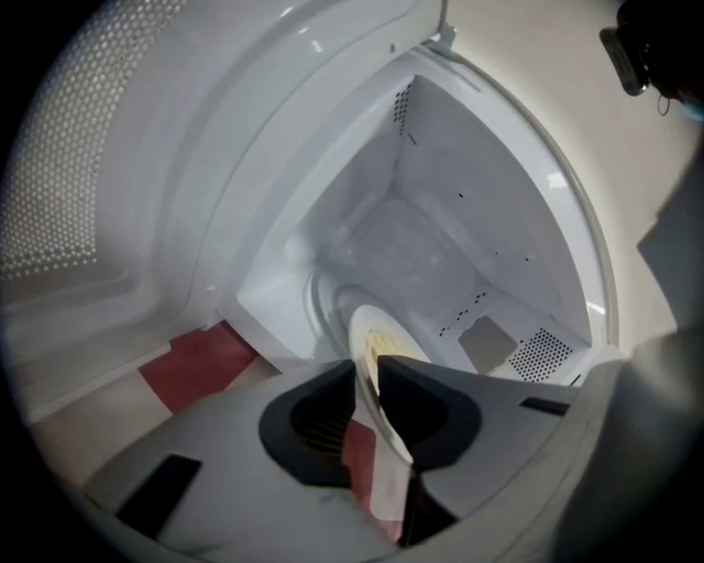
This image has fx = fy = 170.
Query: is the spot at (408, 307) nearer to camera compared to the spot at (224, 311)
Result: No
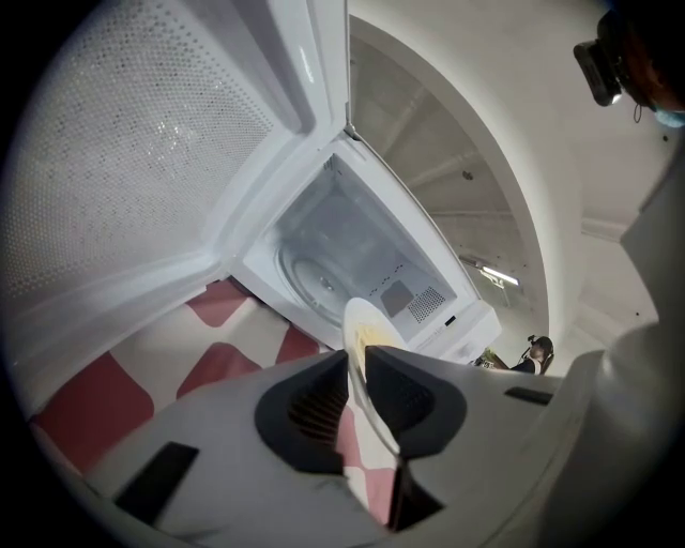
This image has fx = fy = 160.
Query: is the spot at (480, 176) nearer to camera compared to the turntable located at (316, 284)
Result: No
